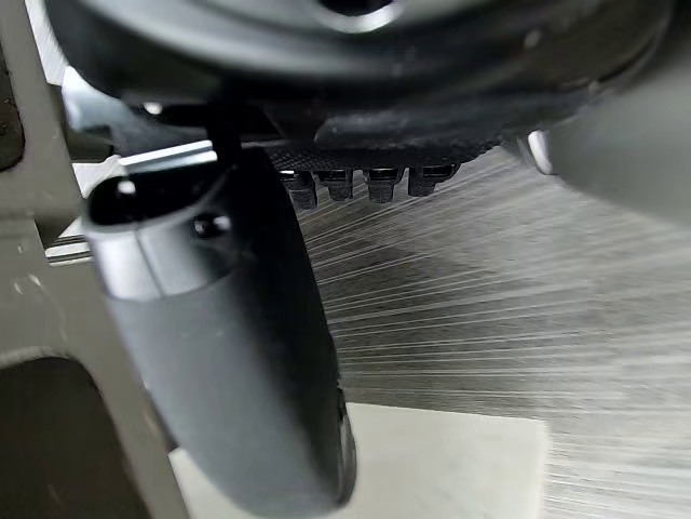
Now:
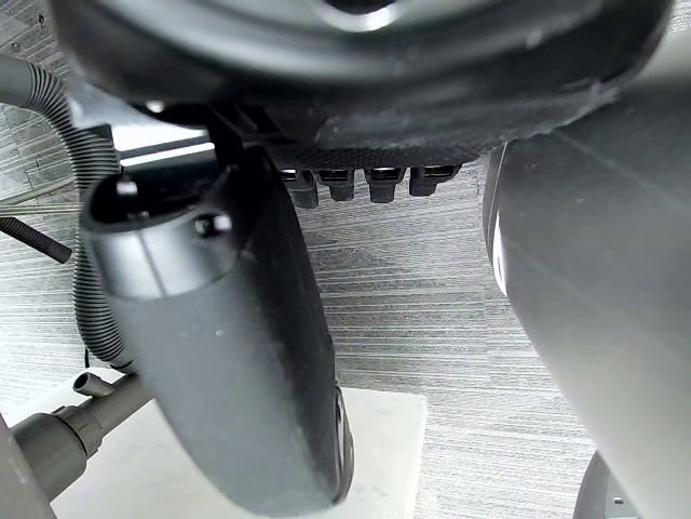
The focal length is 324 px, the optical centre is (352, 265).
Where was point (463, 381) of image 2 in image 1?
[589, 400]
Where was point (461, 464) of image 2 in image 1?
[605, 513]
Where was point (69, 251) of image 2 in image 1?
hidden
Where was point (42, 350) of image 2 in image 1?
hidden
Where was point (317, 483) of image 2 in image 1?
on the gripper
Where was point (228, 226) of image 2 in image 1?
on the gripper
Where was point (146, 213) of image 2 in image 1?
on the gripper
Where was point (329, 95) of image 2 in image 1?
on the gripper
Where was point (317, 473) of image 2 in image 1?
on the gripper
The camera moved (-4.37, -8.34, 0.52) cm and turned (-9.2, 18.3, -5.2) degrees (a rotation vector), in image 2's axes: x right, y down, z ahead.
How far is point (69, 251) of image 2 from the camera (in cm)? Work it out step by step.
Same point in image 1: hidden, so can't triangulate
Estimated depth ≈ 85.8 cm
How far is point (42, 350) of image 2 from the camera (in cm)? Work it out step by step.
Same point in image 1: hidden, so can't triangulate
Estimated depth ≈ 105.7 cm
